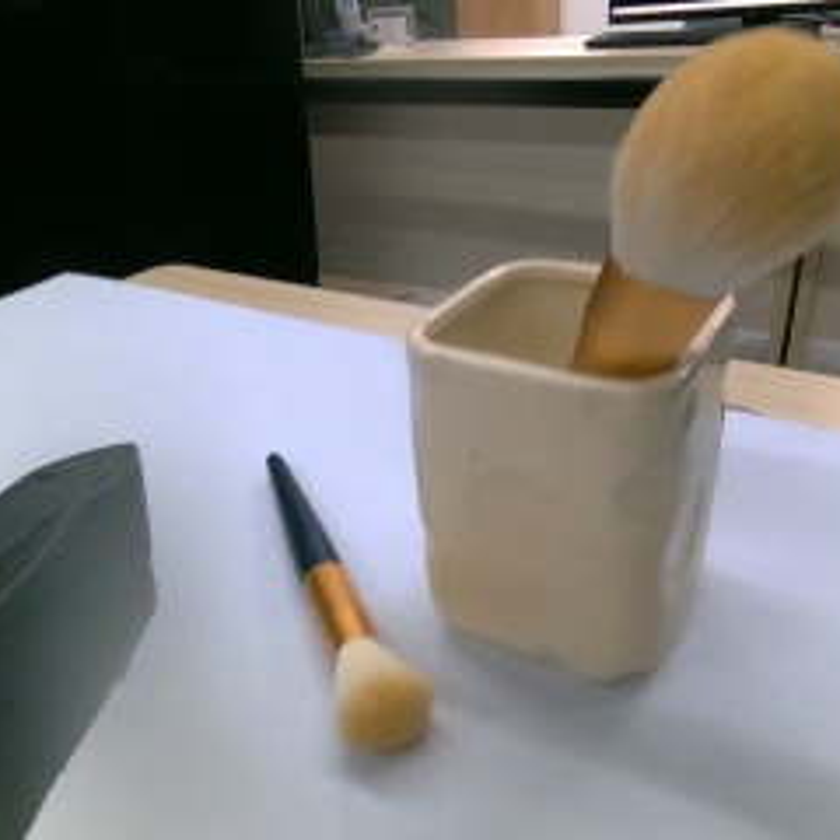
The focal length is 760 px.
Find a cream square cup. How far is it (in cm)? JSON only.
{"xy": [568, 456], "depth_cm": 19.8}
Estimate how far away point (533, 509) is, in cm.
21.2
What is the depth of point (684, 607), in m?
0.253
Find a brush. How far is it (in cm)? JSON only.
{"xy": [740, 166], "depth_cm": 14.2}
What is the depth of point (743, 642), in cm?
25.2
